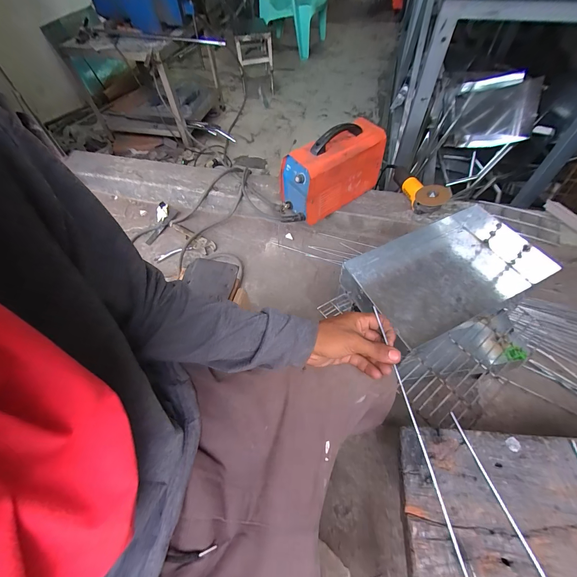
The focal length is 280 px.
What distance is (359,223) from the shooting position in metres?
1.019

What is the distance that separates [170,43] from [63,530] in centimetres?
204.4

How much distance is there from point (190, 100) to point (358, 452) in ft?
7.073

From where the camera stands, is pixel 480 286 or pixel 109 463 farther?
pixel 480 286

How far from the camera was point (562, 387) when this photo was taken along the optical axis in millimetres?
736

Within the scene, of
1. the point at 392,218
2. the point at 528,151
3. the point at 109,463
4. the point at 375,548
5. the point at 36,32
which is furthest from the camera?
the point at 36,32

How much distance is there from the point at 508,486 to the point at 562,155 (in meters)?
1.233

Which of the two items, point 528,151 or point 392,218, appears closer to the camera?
point 392,218

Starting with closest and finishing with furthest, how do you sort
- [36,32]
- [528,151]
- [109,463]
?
[109,463]
[528,151]
[36,32]

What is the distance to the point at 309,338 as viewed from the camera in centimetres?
38.3

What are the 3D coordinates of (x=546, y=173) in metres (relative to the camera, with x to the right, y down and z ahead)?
(0.984, -0.439, 1.085)

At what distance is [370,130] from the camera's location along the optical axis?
914 millimetres

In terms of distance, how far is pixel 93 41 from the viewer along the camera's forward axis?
1459mm

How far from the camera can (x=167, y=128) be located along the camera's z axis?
177.4 centimetres

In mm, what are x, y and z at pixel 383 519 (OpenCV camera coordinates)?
(209, 509, 627)

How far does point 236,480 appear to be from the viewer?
1.236 ft

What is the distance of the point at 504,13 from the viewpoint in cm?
75.0

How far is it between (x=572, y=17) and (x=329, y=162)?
0.705m

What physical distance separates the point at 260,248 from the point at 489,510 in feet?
3.020

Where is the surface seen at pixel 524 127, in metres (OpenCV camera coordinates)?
(1.186, -0.812, 1.430)

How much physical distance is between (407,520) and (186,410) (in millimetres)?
295

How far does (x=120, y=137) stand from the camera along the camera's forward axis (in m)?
1.928
